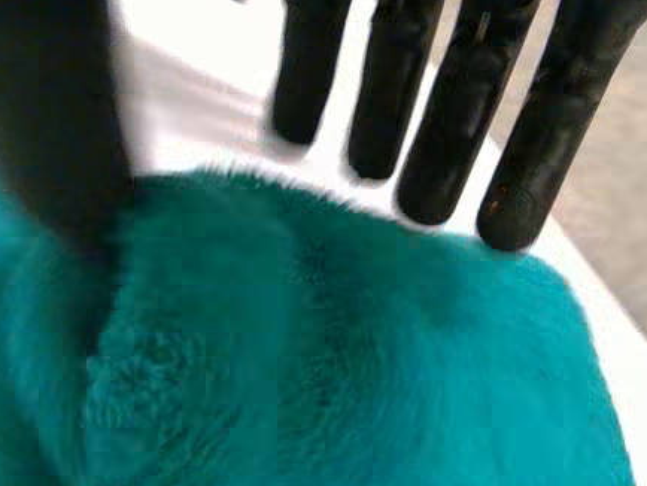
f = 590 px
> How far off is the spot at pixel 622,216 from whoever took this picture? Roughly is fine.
about 63 centimetres
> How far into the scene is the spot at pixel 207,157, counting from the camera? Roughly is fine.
about 30 centimetres
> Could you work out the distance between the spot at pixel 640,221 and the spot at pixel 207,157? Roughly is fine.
about 50 centimetres
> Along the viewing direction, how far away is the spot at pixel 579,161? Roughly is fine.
about 67 centimetres
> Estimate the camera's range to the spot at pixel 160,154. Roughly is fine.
about 28 centimetres
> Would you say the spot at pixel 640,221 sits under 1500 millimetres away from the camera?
yes
